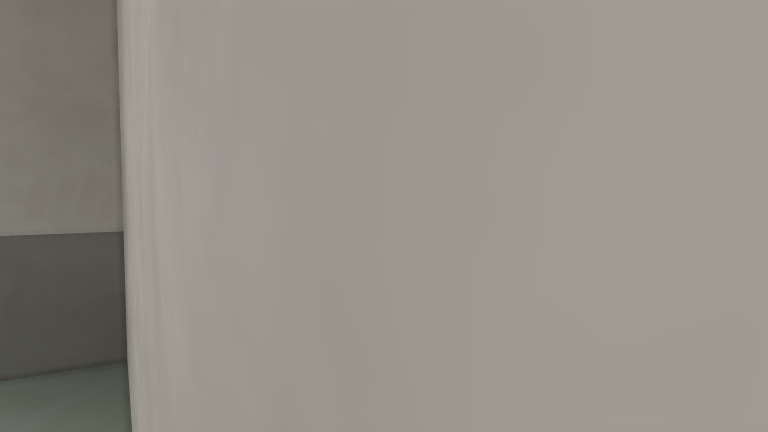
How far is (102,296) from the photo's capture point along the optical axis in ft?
10.36

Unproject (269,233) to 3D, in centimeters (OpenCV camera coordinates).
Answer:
(-3.5, 0.5, 14.6)

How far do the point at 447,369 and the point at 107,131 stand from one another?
140.75 inches

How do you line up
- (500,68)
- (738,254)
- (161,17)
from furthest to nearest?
1. (161,17)
2. (500,68)
3. (738,254)

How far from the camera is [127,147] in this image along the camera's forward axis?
164.5 centimetres

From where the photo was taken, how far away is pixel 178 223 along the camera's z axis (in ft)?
1.18

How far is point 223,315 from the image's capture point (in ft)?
0.70

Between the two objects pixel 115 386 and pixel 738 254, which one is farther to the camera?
pixel 115 386

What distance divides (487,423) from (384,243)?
3.4 centimetres

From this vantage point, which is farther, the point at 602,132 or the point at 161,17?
the point at 161,17

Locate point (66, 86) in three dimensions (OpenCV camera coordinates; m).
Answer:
(-1.982, -0.808, 2.970)

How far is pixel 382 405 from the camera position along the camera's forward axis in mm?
86

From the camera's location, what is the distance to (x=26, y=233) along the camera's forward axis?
293.3 centimetres

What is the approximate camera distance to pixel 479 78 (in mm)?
61

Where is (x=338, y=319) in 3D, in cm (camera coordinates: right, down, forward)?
(-1.0, 2.2, 10.2)

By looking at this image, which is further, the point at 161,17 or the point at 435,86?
the point at 161,17

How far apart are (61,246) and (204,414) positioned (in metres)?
3.37

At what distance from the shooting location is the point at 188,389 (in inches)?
13.12

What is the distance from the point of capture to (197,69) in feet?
0.85

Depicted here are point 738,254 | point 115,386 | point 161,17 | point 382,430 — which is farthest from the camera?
point 115,386

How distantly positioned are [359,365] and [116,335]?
145.39 inches

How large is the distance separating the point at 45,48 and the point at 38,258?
4.240 ft

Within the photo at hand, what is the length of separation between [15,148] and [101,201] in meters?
0.55
